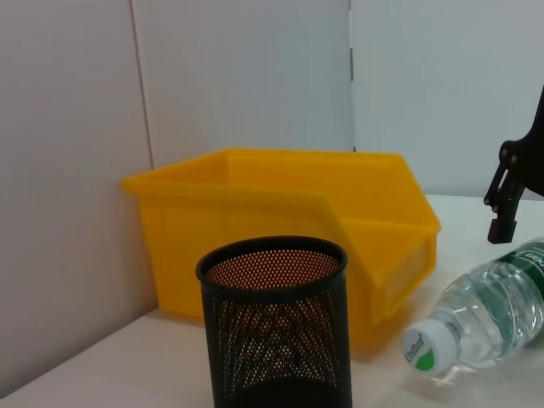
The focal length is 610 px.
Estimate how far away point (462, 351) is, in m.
0.38
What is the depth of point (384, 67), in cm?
83.1
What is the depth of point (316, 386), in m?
0.32
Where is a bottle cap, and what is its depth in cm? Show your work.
Position in the image: (429, 345)
Endpoints: (417, 322), (441, 372)
Size in the image = √((441 − 417)² + (372 − 322)²) = 55 px
Actual size ≈ 3.2 cm
Depth = focal length × actual size / size in the image = 610 × 3.2 / 55 = 35.5 cm
